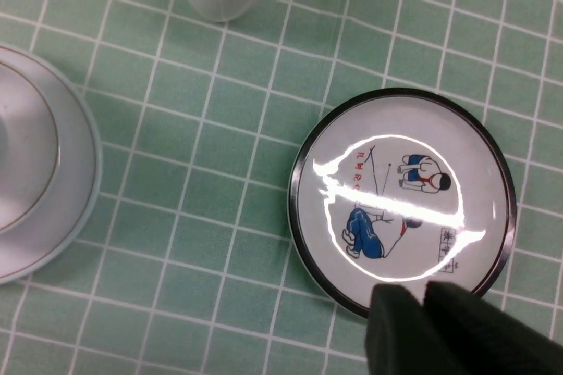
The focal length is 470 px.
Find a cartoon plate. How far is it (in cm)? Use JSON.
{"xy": [421, 130], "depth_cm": 40.1}
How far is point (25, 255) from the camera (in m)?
0.345
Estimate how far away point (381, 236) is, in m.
0.393
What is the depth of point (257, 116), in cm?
39.3
